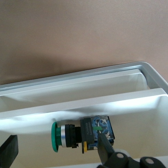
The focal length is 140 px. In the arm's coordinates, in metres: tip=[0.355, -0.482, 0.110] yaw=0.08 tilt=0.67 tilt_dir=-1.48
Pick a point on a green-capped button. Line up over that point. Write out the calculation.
Green-capped button: at (69, 135)
Going straight down, the gripper lands at: (58, 133)
Error right in the picture ≈ 0.013 m
Error up in the picture ≈ 0.000 m
Picture right, in the arm's axes = (cos(yaw), sin(yaw)) = (cos(0.08), sin(0.08)) = (0.997, 0.080)
Picture up, in the arm's axes = (-sin(yaw), cos(yaw)) = (-0.080, 0.997)
Move = error right · picture right + error up · picture up = 0.013 · (0.997, 0.080) + 0.000 · (-0.080, 0.997) = (0.013, 0.001) m
New position = tip + move = (0.355, -0.482) + (0.013, 0.001) = (0.368, -0.481) m
Length of the move = √(0.013² + 0.001²) = 0.013 m
Lined up before moving (within 0.02 m)? 0.013 < 0.02, so yes
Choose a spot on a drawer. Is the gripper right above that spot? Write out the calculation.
Drawer: at (129, 105)
Going straight down, the gripper lands at: (58, 133)
Error right in the picture ≈ 0.085 m
Error up in the picture ≈ 0.027 m
Picture right, in the arm's axes = (cos(yaw), sin(yaw)) = (cos(0.08), sin(0.08)) = (0.997, 0.080)
Picture up, in the arm's axes = (-sin(yaw), cos(yaw)) = (-0.080, 0.997)
Move = error right · picture right + error up · picture up = 0.085 · (0.997, 0.080) + 0.027 · (-0.080, 0.997) = (0.083, 0.034) m
New position = tip + move = (0.355, -0.482) + (0.083, 0.034) = (0.438, -0.448) m
Length of the move = √(0.083² + 0.034²) = 0.090 m
Lined up (within 0.02 m)? 0.090 ≥ 0.02, so no
